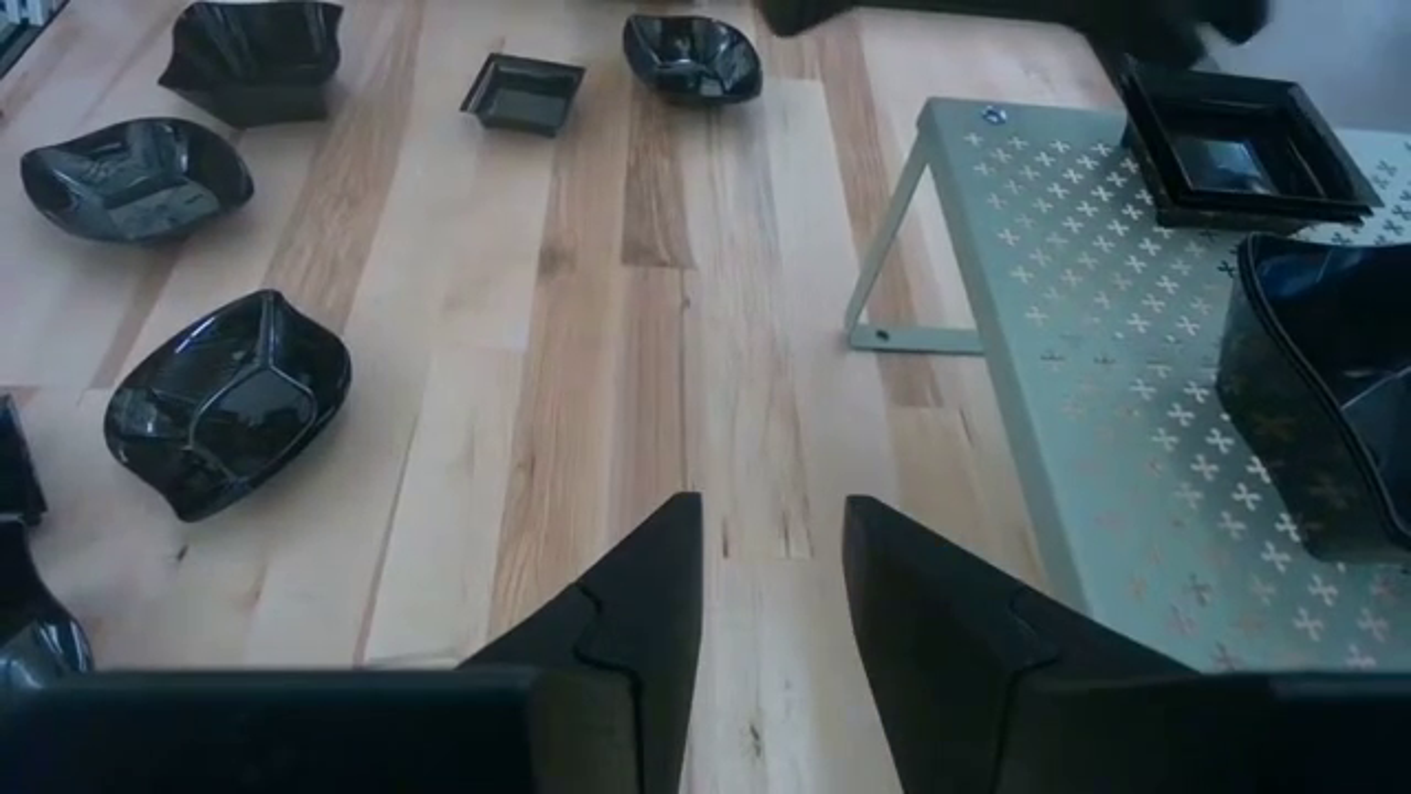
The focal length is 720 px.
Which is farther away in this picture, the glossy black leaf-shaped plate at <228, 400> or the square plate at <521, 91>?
The square plate

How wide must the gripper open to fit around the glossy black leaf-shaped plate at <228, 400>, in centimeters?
About 9.1 cm

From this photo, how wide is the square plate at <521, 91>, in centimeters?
About 6.0 cm

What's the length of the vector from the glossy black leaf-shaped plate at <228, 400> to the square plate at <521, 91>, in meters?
About 0.252 m

